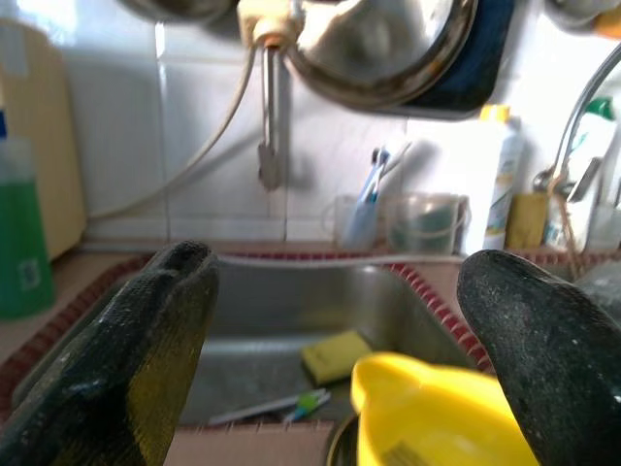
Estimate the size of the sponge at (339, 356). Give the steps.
Actual size ≈ 9.7 cm
Opposite edges: (308, 368), (368, 346)
Size in pixels = √((368 - 308)² + (368 - 346)²) = 64 px
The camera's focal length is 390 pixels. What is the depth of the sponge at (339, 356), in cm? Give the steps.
Depth = focal length × actual size / size in pixels = 390 × 9.7 / 64 = 59.1 cm
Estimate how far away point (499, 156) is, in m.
0.559
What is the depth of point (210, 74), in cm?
58.0
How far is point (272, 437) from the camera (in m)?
0.261
